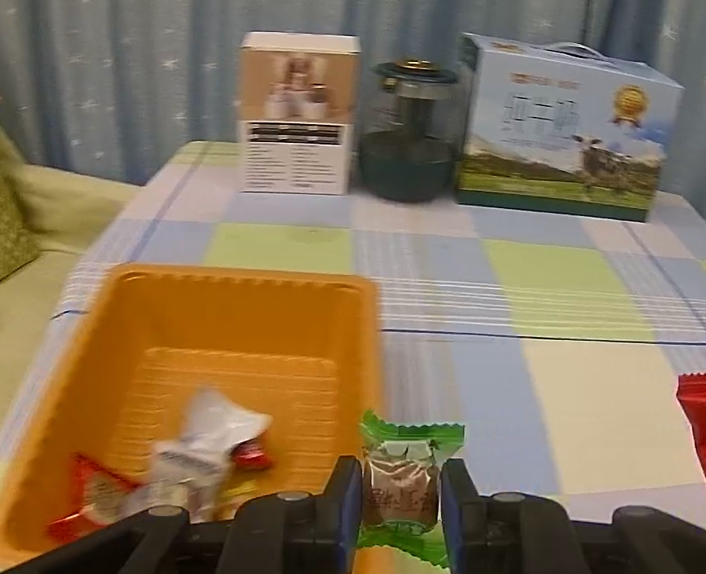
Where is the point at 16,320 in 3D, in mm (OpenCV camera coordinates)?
(-647, 53, 993)

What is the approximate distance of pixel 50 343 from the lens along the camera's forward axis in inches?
18.39

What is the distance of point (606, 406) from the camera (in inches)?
17.54

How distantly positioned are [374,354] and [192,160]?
0.531m

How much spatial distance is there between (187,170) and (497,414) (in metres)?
0.546

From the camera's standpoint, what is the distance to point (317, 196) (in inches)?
28.34

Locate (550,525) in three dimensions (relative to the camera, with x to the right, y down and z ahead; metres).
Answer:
(0.032, 0.038, 0.085)

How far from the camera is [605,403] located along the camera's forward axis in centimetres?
44.8

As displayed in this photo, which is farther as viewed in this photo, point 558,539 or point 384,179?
point 384,179

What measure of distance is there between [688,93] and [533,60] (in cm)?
37.9

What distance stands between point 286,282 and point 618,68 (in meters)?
0.517

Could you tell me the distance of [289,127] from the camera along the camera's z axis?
0.682m

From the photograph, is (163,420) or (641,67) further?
(641,67)

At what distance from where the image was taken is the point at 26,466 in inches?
11.16

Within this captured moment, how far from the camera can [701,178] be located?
34.13 inches

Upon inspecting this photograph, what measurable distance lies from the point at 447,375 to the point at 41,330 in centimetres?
83.6

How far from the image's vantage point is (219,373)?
452 mm

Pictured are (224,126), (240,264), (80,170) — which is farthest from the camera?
(80,170)

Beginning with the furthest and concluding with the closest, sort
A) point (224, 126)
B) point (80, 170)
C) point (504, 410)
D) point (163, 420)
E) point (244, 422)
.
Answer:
point (80, 170)
point (224, 126)
point (504, 410)
point (163, 420)
point (244, 422)

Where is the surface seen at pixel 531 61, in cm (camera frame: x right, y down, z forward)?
(20.5, -27.1, 63.8)

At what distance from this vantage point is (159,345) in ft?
1.532

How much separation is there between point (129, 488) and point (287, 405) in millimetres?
140

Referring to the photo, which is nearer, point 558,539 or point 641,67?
point 558,539
